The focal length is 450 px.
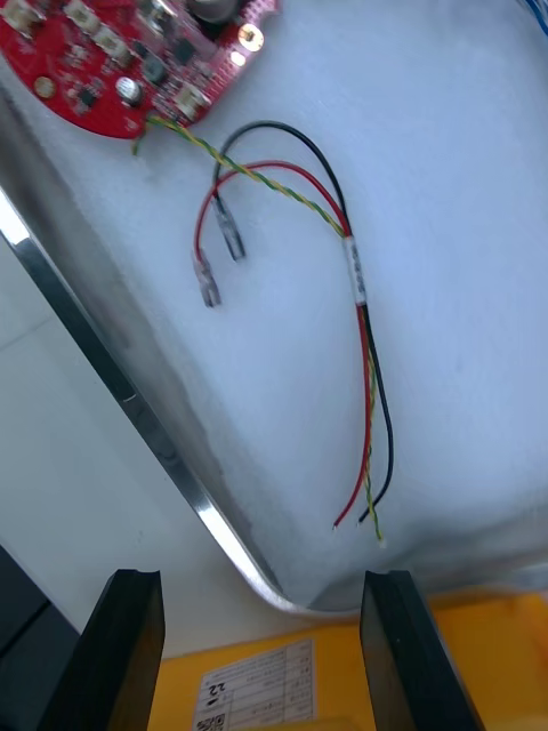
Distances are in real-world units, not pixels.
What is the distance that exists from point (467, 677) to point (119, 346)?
0.193 metres

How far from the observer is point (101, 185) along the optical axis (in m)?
0.170

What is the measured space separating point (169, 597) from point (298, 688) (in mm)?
88

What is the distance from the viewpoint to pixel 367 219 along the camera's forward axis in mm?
158

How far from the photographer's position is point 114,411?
0.723 ft

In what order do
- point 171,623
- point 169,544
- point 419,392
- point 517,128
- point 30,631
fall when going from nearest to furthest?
point 517,128 → point 419,392 → point 169,544 → point 171,623 → point 30,631

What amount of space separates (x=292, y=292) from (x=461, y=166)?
71mm

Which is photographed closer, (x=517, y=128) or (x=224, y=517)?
(x=517, y=128)

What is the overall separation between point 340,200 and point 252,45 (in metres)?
0.055

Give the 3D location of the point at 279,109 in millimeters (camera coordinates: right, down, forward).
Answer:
(5, -85, 149)

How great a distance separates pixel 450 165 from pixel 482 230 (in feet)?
0.080

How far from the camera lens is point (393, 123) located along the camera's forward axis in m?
0.145

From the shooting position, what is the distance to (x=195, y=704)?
0.804 feet

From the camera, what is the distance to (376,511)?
198 mm

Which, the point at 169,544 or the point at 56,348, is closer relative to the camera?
the point at 56,348

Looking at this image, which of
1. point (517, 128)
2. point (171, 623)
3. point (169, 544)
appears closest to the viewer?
point (517, 128)

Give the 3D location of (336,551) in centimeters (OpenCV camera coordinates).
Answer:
(3.3, 8.6, 20.7)

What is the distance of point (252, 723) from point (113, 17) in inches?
11.61

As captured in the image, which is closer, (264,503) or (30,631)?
(264,503)

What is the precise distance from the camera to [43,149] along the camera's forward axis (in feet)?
0.552

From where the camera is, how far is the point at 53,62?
0.473 ft

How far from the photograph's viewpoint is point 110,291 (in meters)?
0.180

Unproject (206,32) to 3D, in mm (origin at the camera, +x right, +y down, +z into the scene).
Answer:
(-18, -103, 138)
